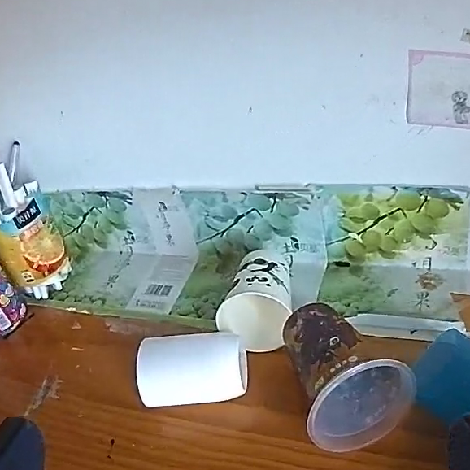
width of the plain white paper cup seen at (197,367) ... 6 cm
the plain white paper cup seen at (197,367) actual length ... 10 cm
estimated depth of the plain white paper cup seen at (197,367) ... 42 cm
